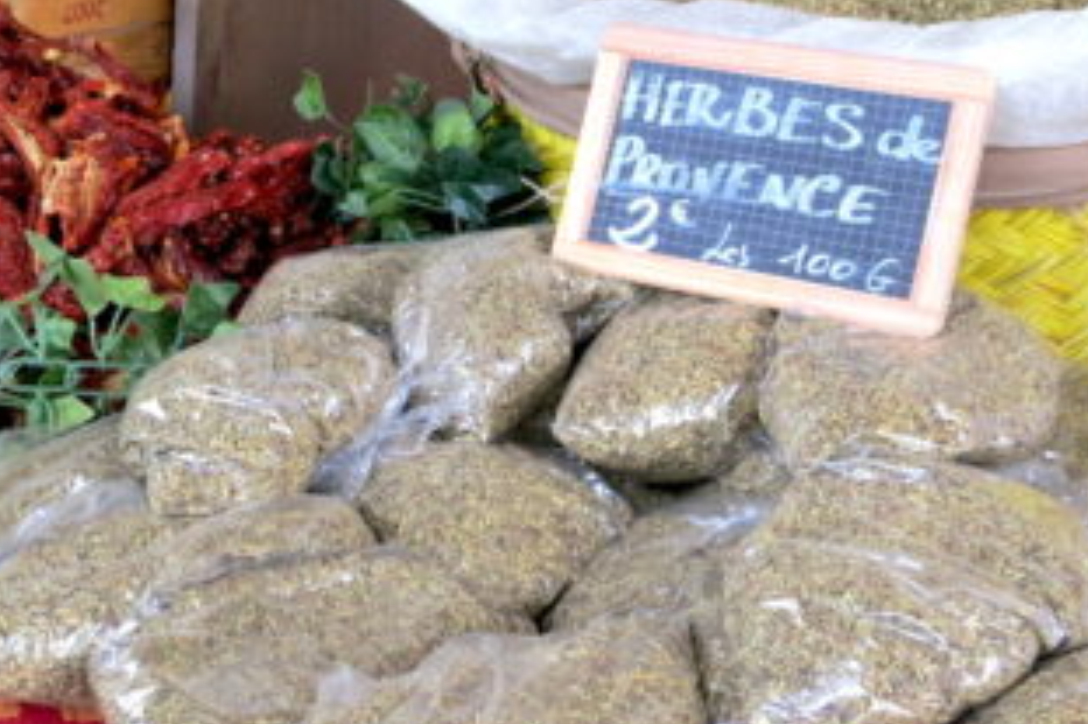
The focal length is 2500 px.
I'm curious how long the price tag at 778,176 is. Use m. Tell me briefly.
Roughly 0.20 meters.
